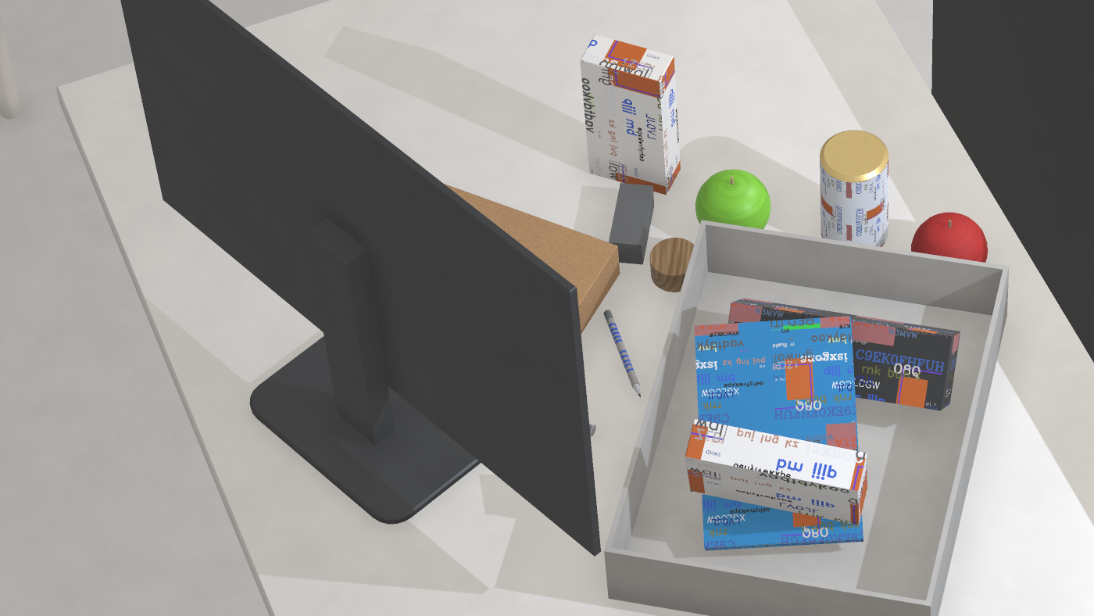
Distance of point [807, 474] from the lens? 3.61 m.
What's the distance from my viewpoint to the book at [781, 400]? 3.73 m.
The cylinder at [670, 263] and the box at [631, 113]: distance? 0.15 m.
